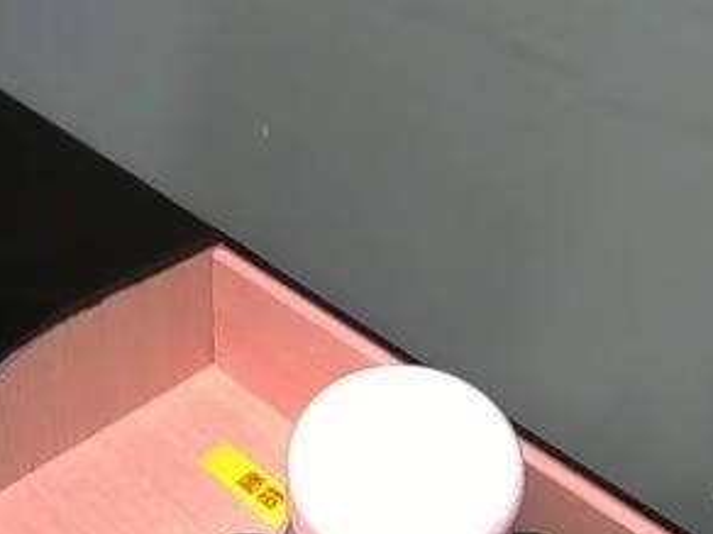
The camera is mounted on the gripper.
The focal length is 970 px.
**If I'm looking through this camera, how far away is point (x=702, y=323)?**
39.2 cm

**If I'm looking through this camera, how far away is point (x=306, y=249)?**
55.2 cm

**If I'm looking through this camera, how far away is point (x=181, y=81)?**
56.7 cm

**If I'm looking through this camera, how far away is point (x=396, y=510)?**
12.6 cm

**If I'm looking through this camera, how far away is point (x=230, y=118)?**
54.8 cm

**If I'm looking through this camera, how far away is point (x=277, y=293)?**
32.4 cm

